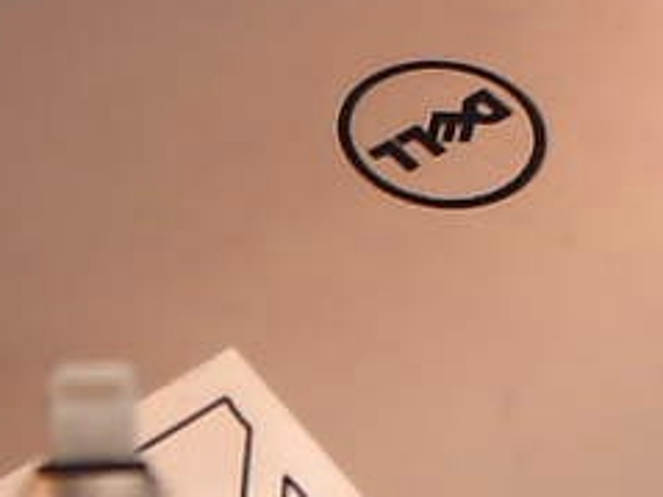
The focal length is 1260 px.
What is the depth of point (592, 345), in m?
0.217
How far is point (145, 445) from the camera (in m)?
0.204
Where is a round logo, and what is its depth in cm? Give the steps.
Position in the image: (434, 129)
Edges: (339, 133), (545, 133)
Apparent size = 545 - 339 = 206 px
Actual size ≈ 4.0 cm
Depth = focal length * actual size / apparent size = 1260 * 4.0 / 206 = 24.5 cm
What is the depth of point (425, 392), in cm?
21.0
